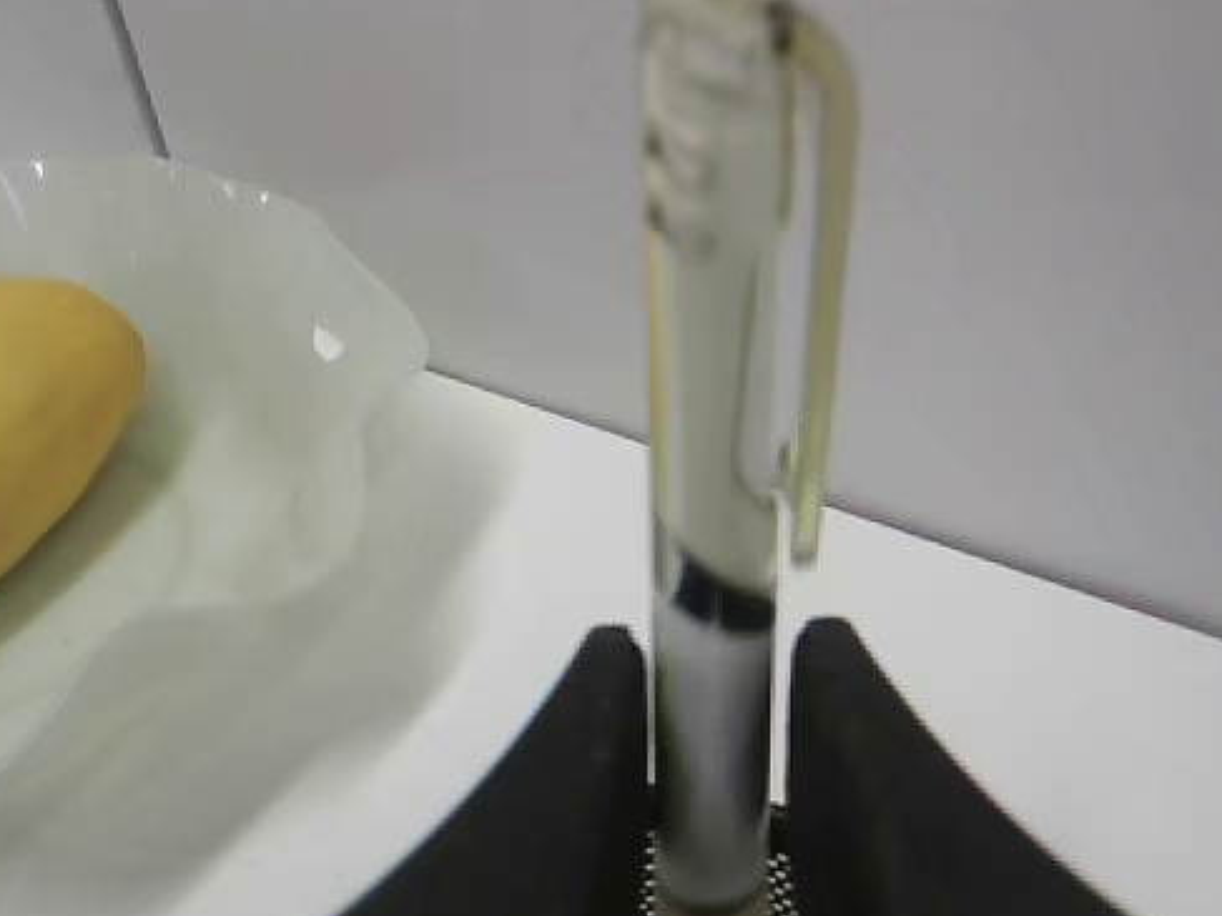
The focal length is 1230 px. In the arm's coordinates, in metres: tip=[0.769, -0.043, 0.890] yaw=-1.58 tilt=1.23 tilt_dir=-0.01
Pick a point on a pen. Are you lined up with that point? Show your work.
Pen: at (721, 540)
Spot straight below the gripper: (723, 724)
Offset right in the image ≈ -0.001 m
Offset up in the image ≈ 0.000 m
Image right, in the arm's axes = (cos(yaw), sin(yaw)) = (cos(-1.58), sin(-1.58)) = (-0.009, -1.000)
Image up, in the arm's axes = (-sin(yaw), cos(yaw)) = (1.000, -0.009)
Move = offset right × image right + offset up × image up = -0.001 × (-0.009, -1.000) + 0.000 × (1.000, -0.009) = (0.000, 0.001) m
New position = tip + move = (0.769, -0.043) + (0.000, 0.001) = (0.769, -0.042) m
Length of the move = √(0.000² + 0.001²) = 0.001 m
Lined up (within 0.02 m)? 0.001 < 0.02, so yes
